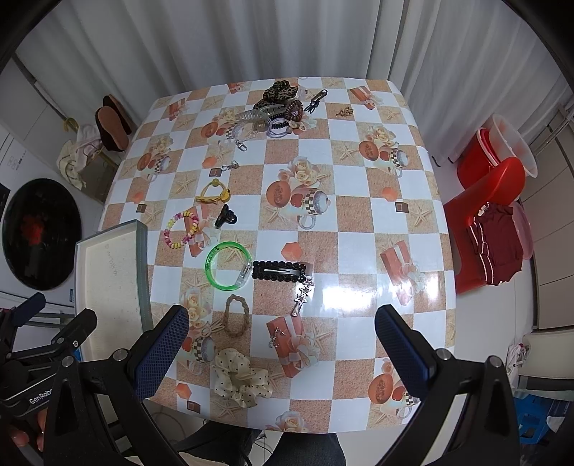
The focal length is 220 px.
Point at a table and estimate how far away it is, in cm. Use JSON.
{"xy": [359, 251], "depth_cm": 32.8}
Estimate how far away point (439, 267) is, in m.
0.299
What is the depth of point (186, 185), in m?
0.393
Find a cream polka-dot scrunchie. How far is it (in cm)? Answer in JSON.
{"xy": [240, 382], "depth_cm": 26.4}
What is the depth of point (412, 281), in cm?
30.3
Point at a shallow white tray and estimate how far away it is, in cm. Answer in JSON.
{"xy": [108, 287], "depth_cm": 33.7}
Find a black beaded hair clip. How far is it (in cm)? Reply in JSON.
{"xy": [279, 271], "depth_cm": 32.9}
